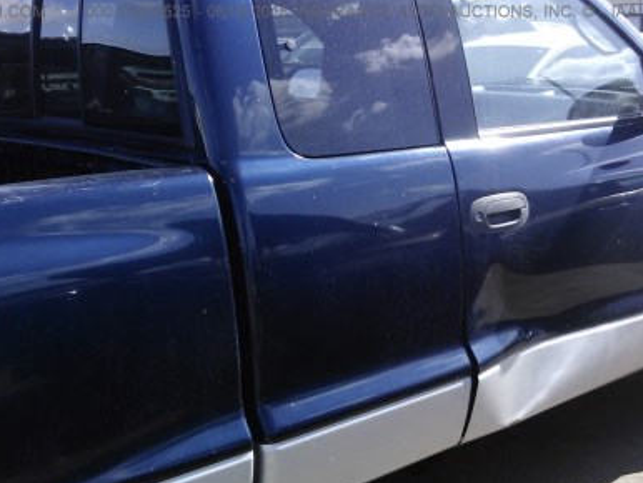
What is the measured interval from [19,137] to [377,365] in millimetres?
1618

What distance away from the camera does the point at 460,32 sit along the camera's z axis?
2679 millimetres

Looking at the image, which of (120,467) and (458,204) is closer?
(120,467)

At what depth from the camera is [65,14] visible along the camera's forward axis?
118 inches

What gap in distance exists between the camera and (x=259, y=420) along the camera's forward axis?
7.09ft

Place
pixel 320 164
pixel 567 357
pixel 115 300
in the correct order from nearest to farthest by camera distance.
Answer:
1. pixel 115 300
2. pixel 320 164
3. pixel 567 357

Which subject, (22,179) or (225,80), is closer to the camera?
(225,80)

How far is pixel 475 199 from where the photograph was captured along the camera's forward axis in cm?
251

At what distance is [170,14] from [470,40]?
3.10ft

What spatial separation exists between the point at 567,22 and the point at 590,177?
0.62 m

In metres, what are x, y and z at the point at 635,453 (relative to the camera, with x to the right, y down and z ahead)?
(1.31, 0.89, 3.56)

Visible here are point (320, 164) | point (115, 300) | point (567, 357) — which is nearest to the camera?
point (115, 300)

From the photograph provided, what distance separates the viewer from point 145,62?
2.47 meters

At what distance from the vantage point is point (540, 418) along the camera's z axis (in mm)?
3913

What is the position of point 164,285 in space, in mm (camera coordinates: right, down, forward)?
(-346, 99, 1986)

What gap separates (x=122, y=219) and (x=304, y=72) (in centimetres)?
68

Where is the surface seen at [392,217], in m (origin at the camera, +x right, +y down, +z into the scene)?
(0.19, -0.06, 2.35)

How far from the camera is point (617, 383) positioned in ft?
14.2

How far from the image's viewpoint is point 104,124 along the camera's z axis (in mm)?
2753

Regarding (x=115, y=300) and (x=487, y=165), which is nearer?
(x=115, y=300)

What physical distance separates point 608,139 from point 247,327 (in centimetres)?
153

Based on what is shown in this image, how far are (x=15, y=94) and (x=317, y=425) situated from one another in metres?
1.86

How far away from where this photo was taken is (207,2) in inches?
87.7
